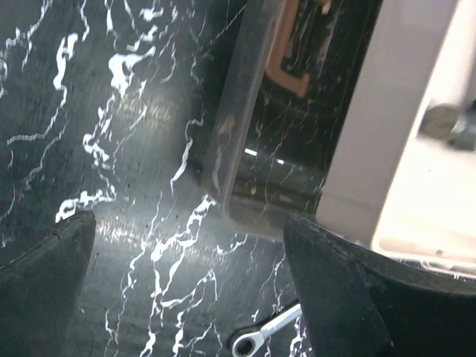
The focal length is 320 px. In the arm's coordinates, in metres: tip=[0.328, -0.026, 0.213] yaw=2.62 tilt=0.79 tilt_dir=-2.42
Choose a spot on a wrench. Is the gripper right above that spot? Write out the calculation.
Wrench: at (250, 338)
Where the gripper would land: (131, 172)
Gap right in the image ≈ 0.142 m
Gap up in the image ≈ -0.213 m
Image right, in the arm's axes = (cos(yaw), sin(yaw)) = (cos(2.62), sin(2.62)) = (-0.867, 0.498)
Image up, in the arm's axes = (-sin(yaw), cos(yaw)) = (-0.498, -0.867)
Move = gap right * image right + gap up * image up = 0.142 * (-0.867, 0.498) + (-0.213) * (-0.498, -0.867) = (-0.017, 0.255) m
New position = tip + move = (0.328, -0.026) + (-0.017, 0.255) = (0.311, 0.229) m
Distance to move = sqrt((-0.017)^2 + 0.255^2) = 0.256 m
Lined up (within 0.02 m)? 0.256 >= 0.02, so no
